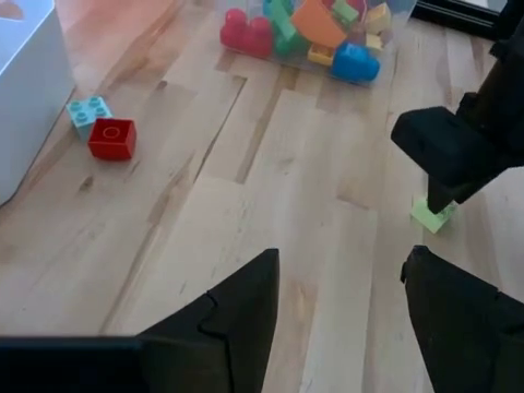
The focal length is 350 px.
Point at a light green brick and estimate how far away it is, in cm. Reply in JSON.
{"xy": [431, 219], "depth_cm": 34.0}
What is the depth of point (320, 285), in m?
0.292
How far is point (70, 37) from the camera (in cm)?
40.9
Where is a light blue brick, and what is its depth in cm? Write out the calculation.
Position in the image: (86, 109)
Endpoints: (74, 124), (107, 107)
Span in pixels = √((107 − 74)² + (124 − 107)²) = 37 px
Real span ≈ 3.2 cm
Distance = focal length × real span / span in pixels = 350 × 3.2 / 37 = 30.3 cm
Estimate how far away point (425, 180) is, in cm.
38.5
